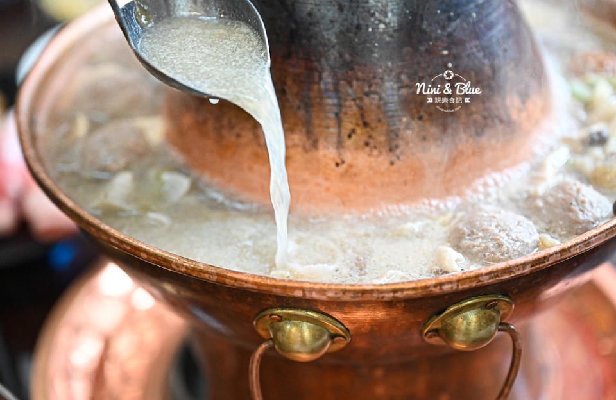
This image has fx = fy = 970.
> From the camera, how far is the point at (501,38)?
50.7 cm.
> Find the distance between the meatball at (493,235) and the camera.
46.2 cm.
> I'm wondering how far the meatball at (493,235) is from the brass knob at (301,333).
10.3 cm.
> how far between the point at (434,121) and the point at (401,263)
8.0 cm.
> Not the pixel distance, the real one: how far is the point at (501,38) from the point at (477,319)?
15.6 cm.
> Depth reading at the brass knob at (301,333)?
44.4 cm.
